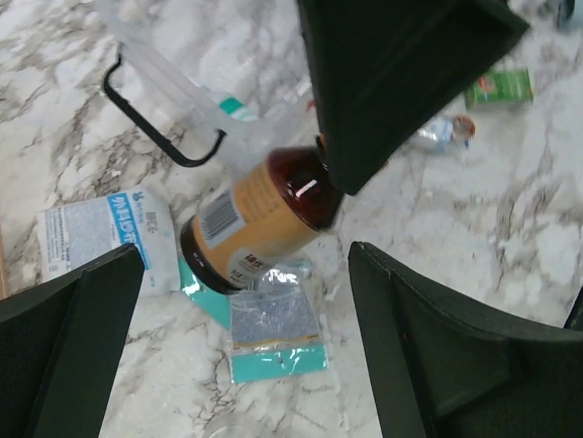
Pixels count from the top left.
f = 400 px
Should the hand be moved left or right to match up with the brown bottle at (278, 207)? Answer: right
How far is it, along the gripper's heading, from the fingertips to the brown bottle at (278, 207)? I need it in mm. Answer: 22
